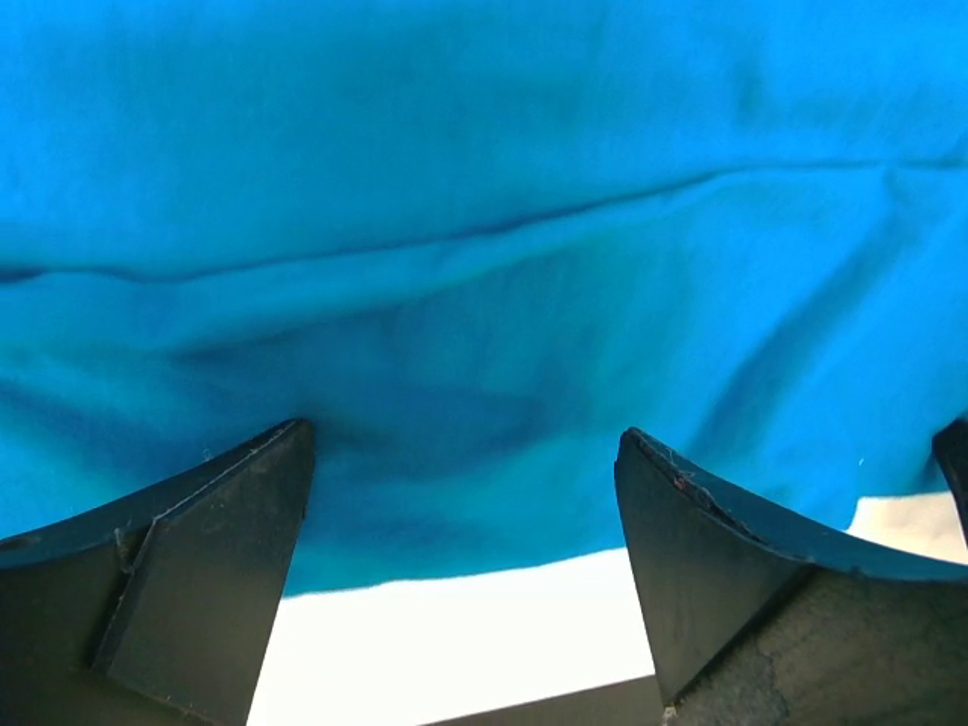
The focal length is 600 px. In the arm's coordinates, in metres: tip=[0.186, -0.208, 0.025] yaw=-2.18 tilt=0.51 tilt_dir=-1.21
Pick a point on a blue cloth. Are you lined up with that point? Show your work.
Blue cloth: pixel (478, 235)
Spot straight below the gripper: (449, 415)
Offset right in the picture ≈ 0.008 m
Offset up in the picture ≈ 0.048 m
Picture right, in the arm's axes = (cos(yaw), sin(yaw)) = (cos(-2.18), sin(-2.18)) = (-0.572, -0.820)
Picture up, in the arm's axes = (-sin(yaw), cos(yaw)) = (0.820, -0.572)
Move = offset right × picture right + offset up × picture up = 0.008 × (-0.572, -0.820) + 0.048 × (0.820, -0.572) = (0.035, -0.034) m
Goal = tip + move = (0.186, -0.208) + (0.035, -0.034) = (0.221, -0.242) m
Length of the move = √(0.035² + (-0.034)²) = 0.049 m
Lined up (within 0.02 m)? 0.049 ≥ 0.02, so no
